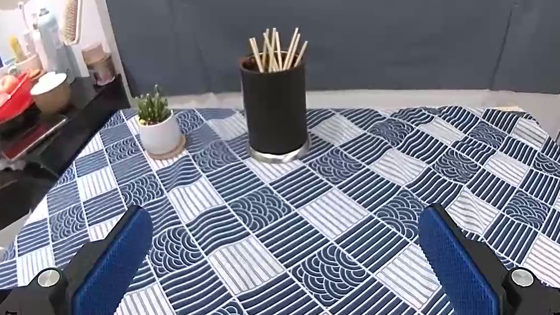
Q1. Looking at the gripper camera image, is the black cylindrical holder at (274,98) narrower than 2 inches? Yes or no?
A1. No.

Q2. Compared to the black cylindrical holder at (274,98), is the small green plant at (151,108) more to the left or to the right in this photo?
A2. Left.

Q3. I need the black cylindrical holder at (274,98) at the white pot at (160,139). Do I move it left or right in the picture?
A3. Left.

